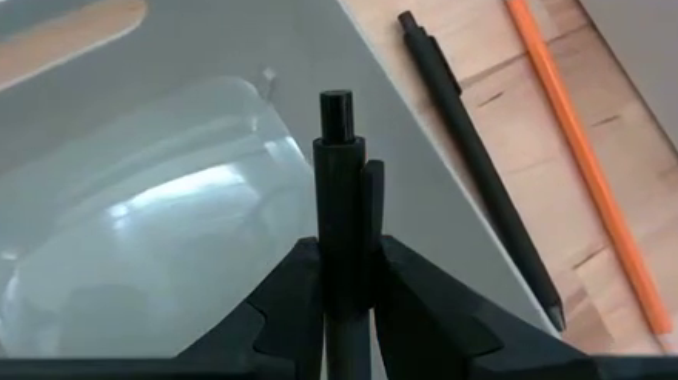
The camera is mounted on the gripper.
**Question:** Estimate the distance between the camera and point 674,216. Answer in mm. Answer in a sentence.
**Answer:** It's about 235 millimetres away.

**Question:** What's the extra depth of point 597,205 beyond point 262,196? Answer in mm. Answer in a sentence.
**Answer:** The gap is 36 millimetres.

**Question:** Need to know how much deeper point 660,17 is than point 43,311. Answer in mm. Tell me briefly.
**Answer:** Something like 46 millimetres.

